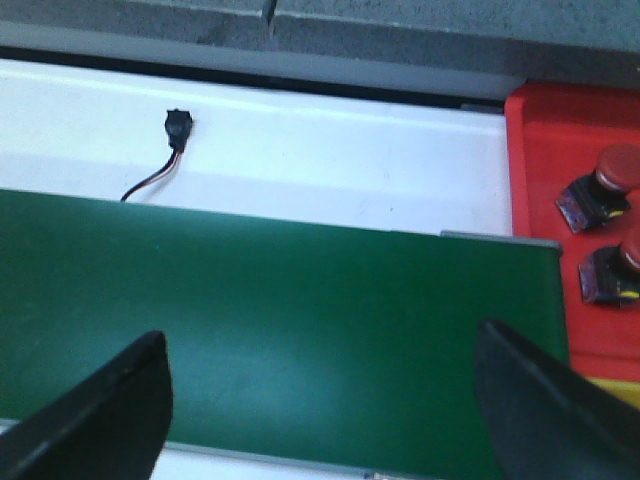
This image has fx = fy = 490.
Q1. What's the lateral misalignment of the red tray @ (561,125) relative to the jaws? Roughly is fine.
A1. 8 in right

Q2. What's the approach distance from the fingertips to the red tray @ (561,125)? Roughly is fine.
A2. ~14 in

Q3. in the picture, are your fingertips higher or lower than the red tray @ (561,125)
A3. lower

